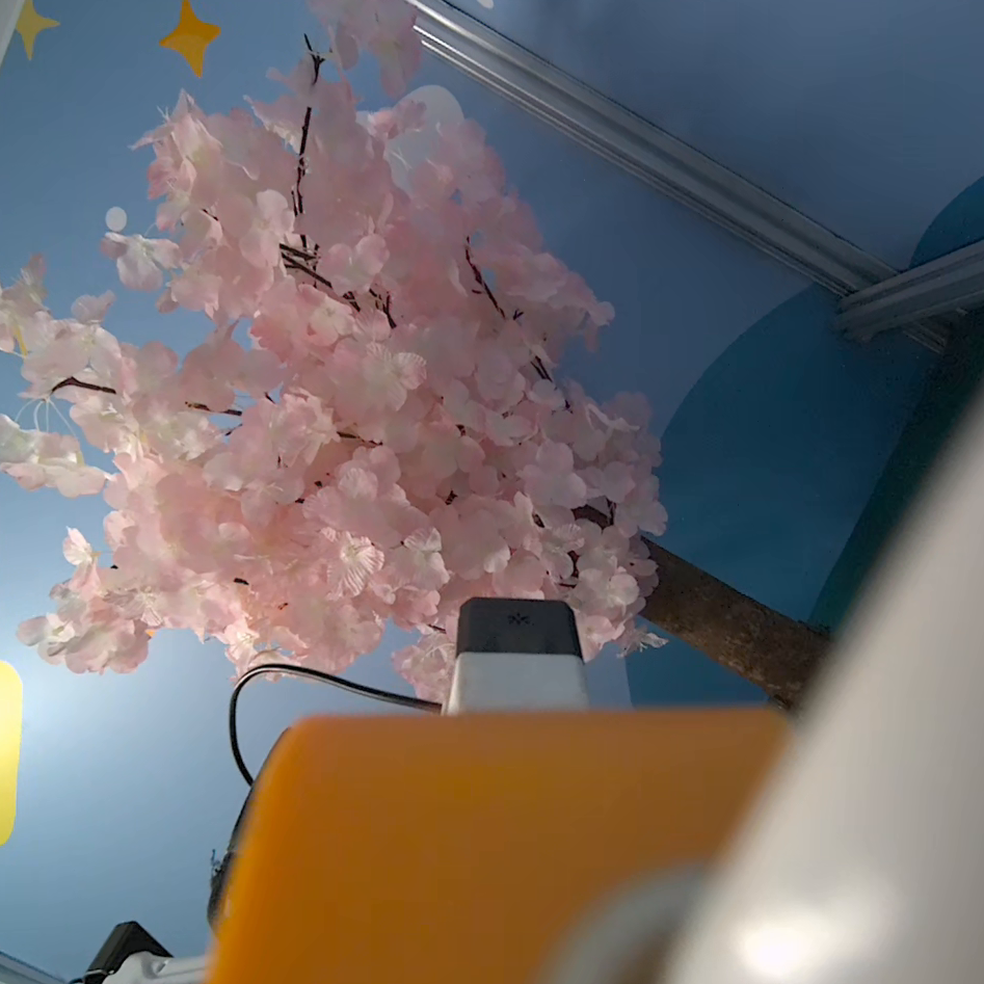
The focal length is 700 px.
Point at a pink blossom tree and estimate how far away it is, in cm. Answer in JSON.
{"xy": [369, 464], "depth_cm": 42.0}
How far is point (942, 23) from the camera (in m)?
0.43
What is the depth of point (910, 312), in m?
0.64
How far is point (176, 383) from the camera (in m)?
0.41
